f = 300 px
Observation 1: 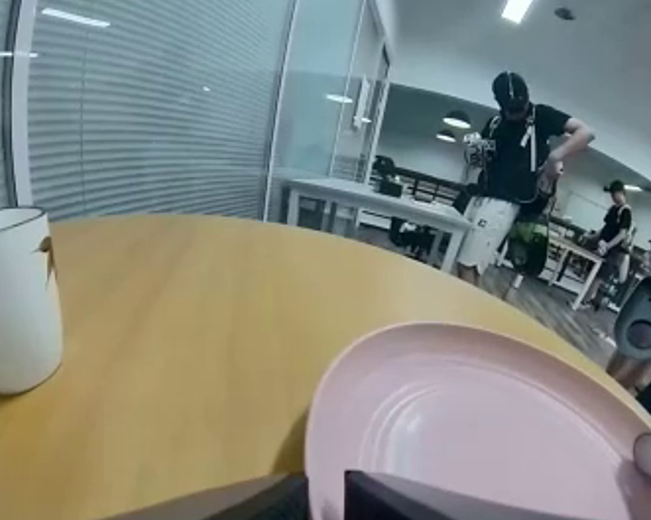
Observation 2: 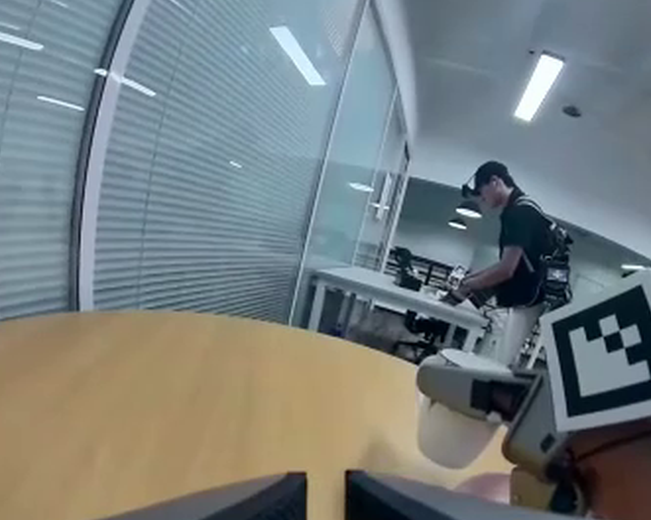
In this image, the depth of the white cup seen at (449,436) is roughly 20.7cm.
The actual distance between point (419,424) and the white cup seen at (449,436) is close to 3.1cm.
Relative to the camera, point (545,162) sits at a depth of 373.5cm.
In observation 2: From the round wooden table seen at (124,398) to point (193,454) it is 11.3cm.
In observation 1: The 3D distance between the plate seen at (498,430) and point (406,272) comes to 31.1cm.
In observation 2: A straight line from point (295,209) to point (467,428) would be 125.4cm long.
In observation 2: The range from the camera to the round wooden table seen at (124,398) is 25.6cm.
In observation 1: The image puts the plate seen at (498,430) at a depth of 14.5cm.
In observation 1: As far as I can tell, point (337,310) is 28.2cm from the camera.
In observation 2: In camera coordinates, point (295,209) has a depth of 137.5cm.
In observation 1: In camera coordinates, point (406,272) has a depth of 44.4cm.
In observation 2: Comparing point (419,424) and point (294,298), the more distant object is point (294,298).
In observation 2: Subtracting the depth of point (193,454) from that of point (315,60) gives 97.2cm.
